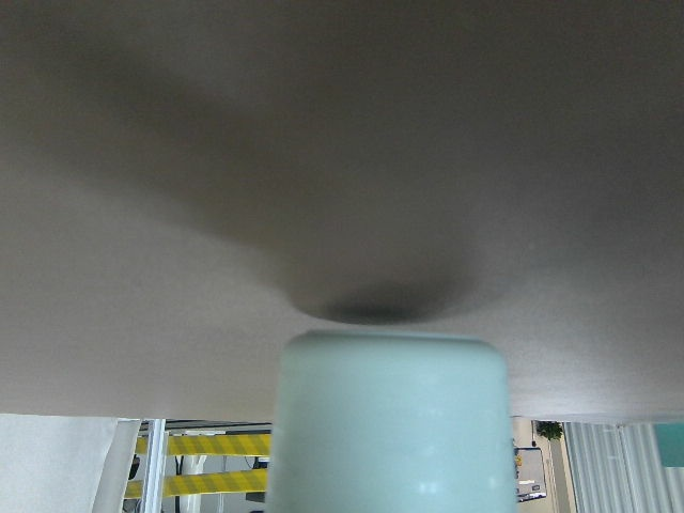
(1) How far back from the lens is the point at <636, 323> (mm)? Tell me briefly.
Solution: The distance between the lens and the point at <636, 323> is 153 mm.
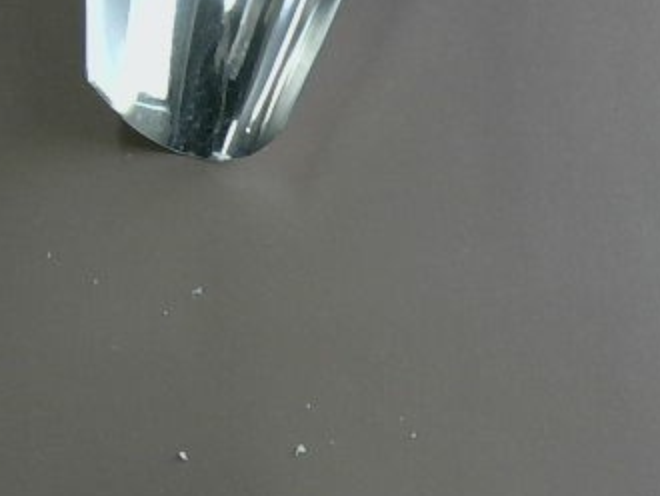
(2) How far back from the lens is the point at <333, 453> (mm)? Tell me briefly.
Solution: The distance between the lens and the point at <333, 453> is 313 mm.
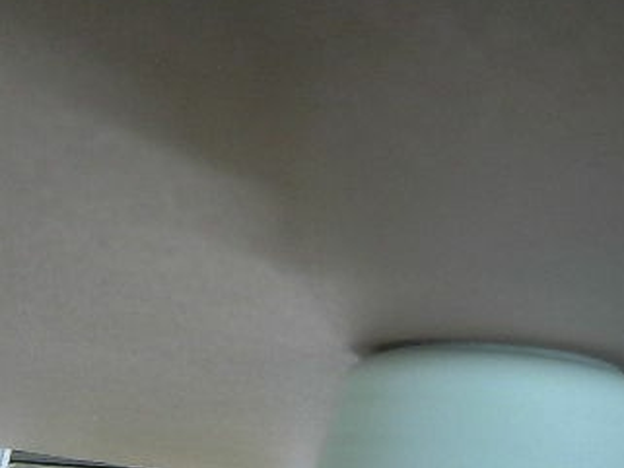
(3) How far back from the lens is the point at <59, 354> (mm)? Tell me briefly.
Solution: The distance between the lens and the point at <59, 354> is 219 mm.
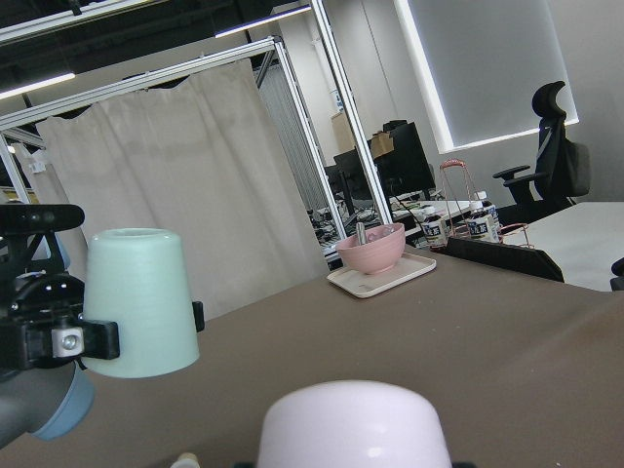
(4) How far back from the lens is the point at <257, 320> (mm)? Tell me briefly.
Solution: The distance between the lens and the point at <257, 320> is 1174 mm.
